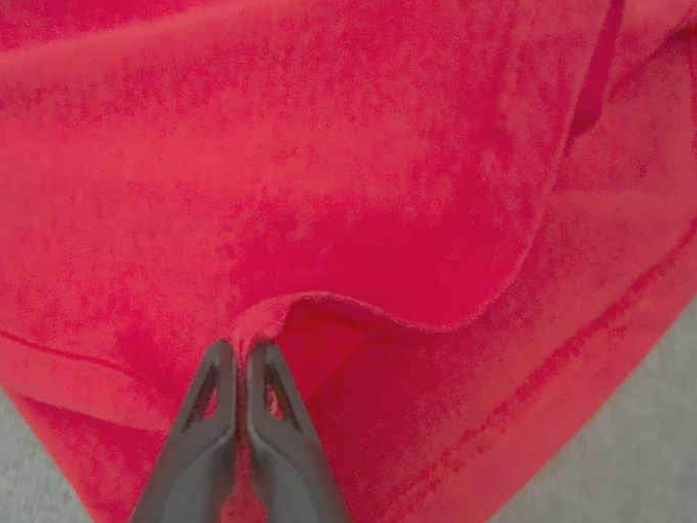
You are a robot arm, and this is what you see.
Distance of the surface at (230, 115) from the lens?
A: 18.6 inches
B: 10.5 inches
C: 5.9 inches
Answer: C: 5.9 inches
How far would I have to move to get from the garment at (220, 139) to the surface at (265, 73) in a straight line?
A: 0.9 inches
B: 0.4 inches
Answer: A: 0.9 inches
Is the separation between the garment at (220, 139) and the camera under 10 inches?
A: Yes
B: No
Answer: A: Yes
Checking: how far is the surface at (230, 115) from the surface at (186, 120) (inches)?
Answer: 0.5 inches
